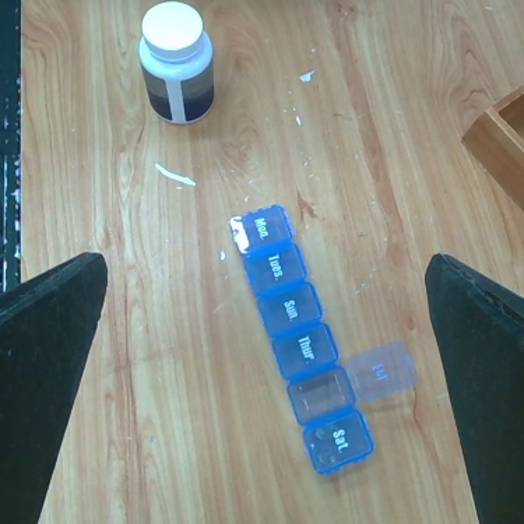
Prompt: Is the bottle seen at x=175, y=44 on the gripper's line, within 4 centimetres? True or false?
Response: false

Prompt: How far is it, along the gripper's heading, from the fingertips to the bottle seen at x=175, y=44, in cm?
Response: roughly 21.6 centimetres

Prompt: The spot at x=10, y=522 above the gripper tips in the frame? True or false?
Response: false

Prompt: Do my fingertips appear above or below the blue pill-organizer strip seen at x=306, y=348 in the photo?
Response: above

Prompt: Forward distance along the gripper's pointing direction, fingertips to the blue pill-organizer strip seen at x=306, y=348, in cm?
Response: roughly 6.9 centimetres

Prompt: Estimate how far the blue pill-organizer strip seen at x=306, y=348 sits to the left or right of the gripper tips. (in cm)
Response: right by 1.8 centimetres

